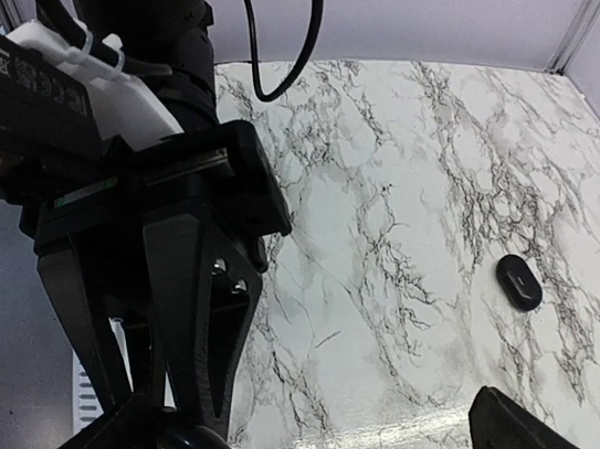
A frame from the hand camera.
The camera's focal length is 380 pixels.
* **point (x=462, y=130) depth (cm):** 48.9
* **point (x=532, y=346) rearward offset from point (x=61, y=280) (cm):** 22.8
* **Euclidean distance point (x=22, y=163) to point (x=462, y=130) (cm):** 52.4
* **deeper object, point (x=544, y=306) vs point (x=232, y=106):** point (x=232, y=106)
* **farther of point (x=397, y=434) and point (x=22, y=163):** point (x=397, y=434)
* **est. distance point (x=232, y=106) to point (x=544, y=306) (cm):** 45.9
